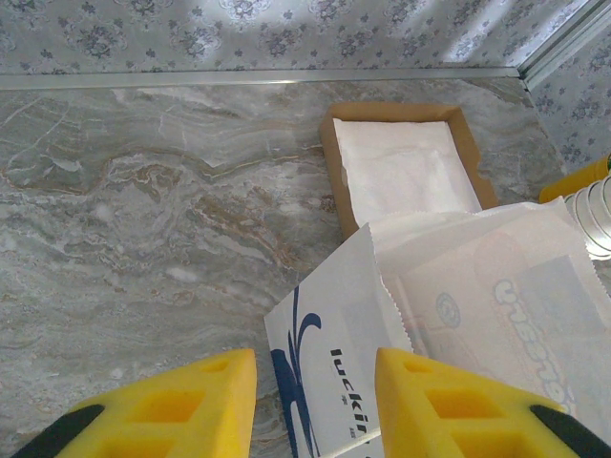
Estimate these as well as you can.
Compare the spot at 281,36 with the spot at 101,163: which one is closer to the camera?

the spot at 101,163

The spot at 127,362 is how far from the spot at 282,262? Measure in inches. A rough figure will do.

around 8 inches

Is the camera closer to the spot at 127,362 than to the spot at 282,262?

yep

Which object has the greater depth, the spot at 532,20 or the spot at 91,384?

the spot at 532,20

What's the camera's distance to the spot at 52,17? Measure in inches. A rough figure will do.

around 16 inches

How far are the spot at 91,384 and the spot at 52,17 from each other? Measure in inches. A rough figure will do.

around 15 inches

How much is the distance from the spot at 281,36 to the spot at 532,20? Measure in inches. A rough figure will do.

around 18 inches

